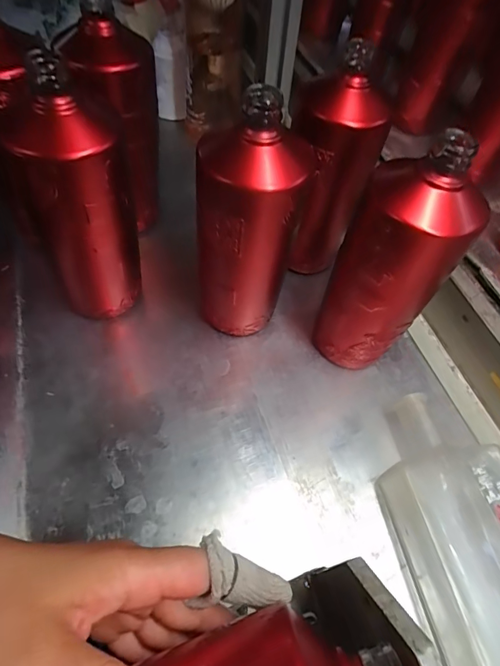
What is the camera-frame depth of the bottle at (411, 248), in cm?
33.6
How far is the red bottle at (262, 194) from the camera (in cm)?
34.1
